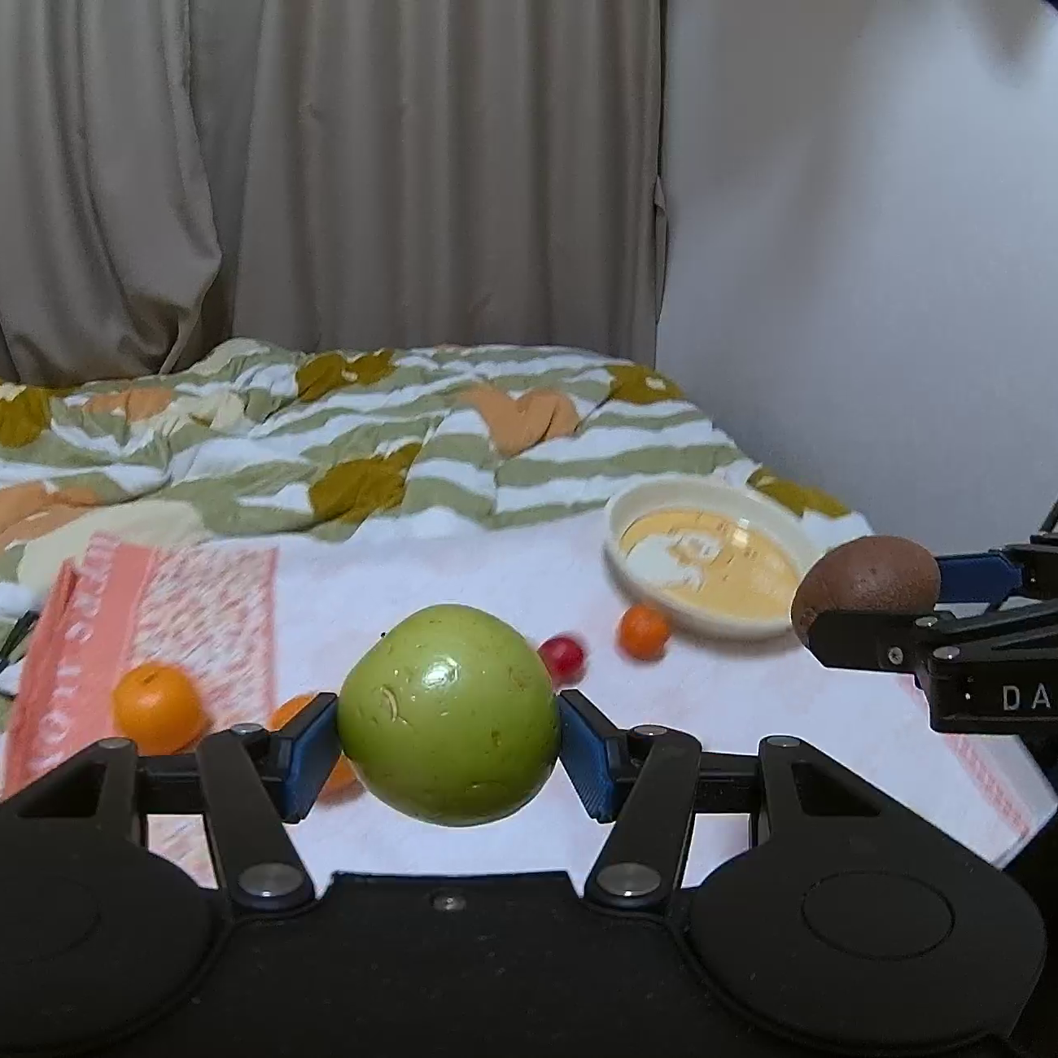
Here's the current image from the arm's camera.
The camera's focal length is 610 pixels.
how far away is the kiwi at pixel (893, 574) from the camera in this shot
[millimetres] Somewhere near 164 mm.
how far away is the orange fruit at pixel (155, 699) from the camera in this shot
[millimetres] Somewhere near 317 mm.
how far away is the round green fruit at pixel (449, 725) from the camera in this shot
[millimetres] Somewhere near 122 mm.
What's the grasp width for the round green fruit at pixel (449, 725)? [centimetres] Best guess: 5.0 cm.
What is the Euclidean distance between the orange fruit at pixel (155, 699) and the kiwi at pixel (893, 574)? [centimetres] roughly 36.1 cm
